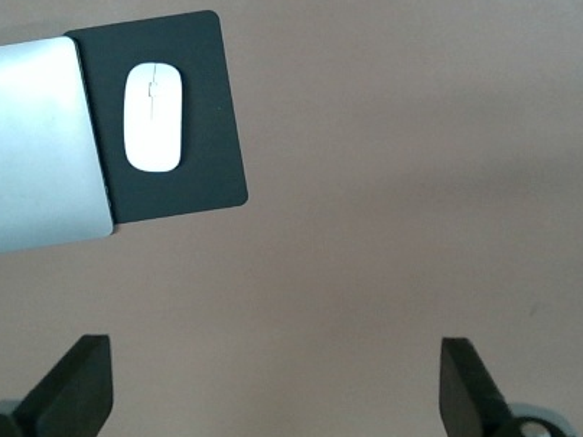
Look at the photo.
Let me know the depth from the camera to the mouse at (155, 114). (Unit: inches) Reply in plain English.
22.3 inches from the camera.

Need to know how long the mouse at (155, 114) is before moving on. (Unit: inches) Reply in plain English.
4.4 inches.

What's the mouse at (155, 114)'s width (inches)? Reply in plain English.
Roughly 2.4 inches.

